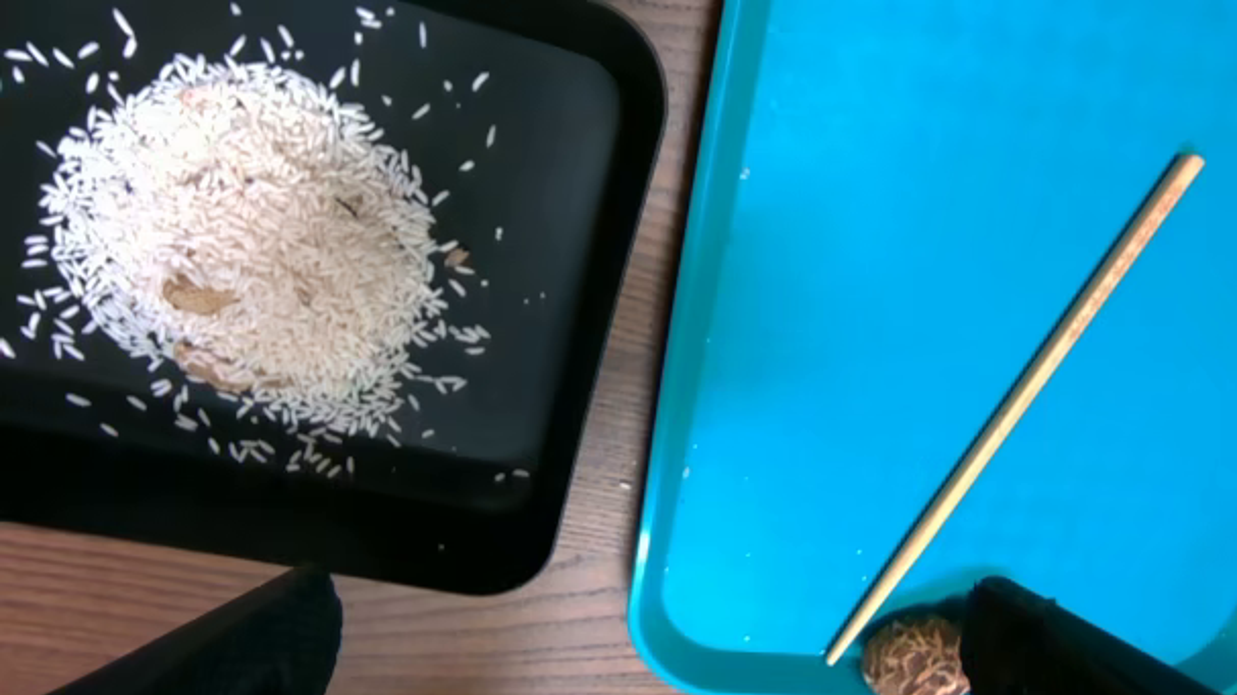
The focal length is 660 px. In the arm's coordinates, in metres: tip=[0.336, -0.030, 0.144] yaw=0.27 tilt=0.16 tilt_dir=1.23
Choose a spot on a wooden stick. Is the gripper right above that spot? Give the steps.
Wooden stick: pixel (1185, 170)
Going straight down, the gripper lands at: (613, 329)
Gap right in the image ≈ 0.199 m
Gap up in the image ≈ 0.057 m
Image right, in the arm's axes = (cos(yaw), sin(yaw)) = (cos(0.27), sin(0.27)) = (0.964, 0.267)
Image up, in the arm's axes = (-sin(yaw), cos(yaw)) = (-0.267, 0.964)
Move = gap right × image right + gap up × image up = 0.199 × (0.964, 0.267) + 0.057 × (-0.267, 0.964) = (0.177, 0.108) m
Goal = tip + move = (0.336, -0.030) + (0.177, 0.108) = (0.513, 0.078) m
Distance to move = √(0.177² + 0.108²) = 0.207 m
Lined up (within 0.02 m)? 0.207 ≥ 0.02, so no
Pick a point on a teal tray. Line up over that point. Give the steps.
Teal tray: pixel (944, 135)
Going straight down, the gripper lands at: (613, 329)
Gap right in the image ≈ 0.112 m
Gap up in the image ≈ 0.068 m
Image right, in the arm's axes = (cos(yaw), sin(yaw)) = (cos(0.27), sin(0.27)) = (0.964, 0.267)
Image up, in the arm's axes = (-sin(yaw), cos(yaw)) = (-0.267, 0.964)
Move = gap right × image right + gap up × image up = 0.112 × (0.964, 0.267) + 0.068 × (-0.267, 0.964) = (0.090, 0.095) m
Goal = tip + move = (0.336, -0.030) + (0.090, 0.095) = (0.426, 0.065) m
Distance to move = √(0.090² + 0.095²) = 0.131 m
Lined up before the move (within 0.02 m)? 0.131 ≥ 0.02, so no
